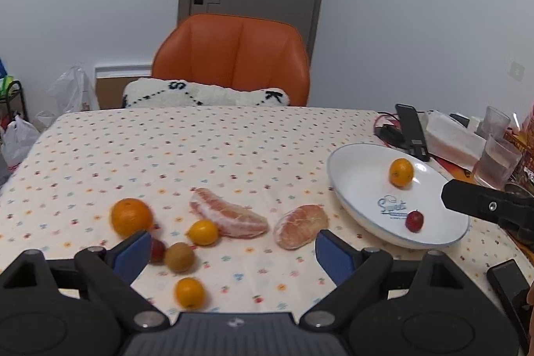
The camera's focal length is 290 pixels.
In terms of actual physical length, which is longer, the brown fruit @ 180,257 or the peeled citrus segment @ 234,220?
the peeled citrus segment
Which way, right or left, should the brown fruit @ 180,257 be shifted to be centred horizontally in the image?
right
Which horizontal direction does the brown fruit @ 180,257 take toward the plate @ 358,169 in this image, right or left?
right
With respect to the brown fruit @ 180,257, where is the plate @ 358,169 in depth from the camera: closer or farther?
farther
